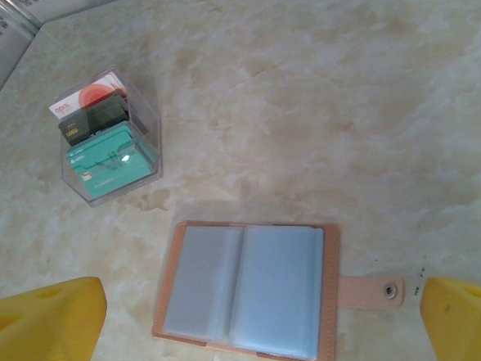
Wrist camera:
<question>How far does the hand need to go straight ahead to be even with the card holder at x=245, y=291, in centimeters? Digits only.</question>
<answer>12.5</answer>
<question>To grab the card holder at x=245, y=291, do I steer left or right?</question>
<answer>left</answer>
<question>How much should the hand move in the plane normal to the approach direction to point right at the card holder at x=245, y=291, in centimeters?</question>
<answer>left by 1.3 and down by 12.9</answer>
